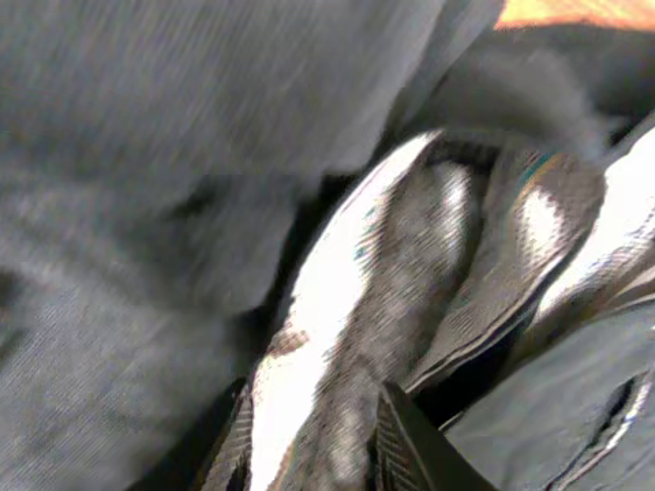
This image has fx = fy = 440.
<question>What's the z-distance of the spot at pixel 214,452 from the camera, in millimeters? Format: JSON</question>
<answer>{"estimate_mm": 64}</answer>
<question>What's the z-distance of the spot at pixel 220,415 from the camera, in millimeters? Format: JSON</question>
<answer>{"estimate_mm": 76}</answer>
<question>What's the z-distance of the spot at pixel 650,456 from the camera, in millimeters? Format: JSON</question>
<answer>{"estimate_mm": 157}</answer>
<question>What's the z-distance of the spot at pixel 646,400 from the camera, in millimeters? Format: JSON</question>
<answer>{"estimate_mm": 150}</answer>
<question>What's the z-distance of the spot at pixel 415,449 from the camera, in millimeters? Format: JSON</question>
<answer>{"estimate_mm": 65}</answer>
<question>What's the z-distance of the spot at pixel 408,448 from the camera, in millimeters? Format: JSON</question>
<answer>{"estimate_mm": 66}</answer>
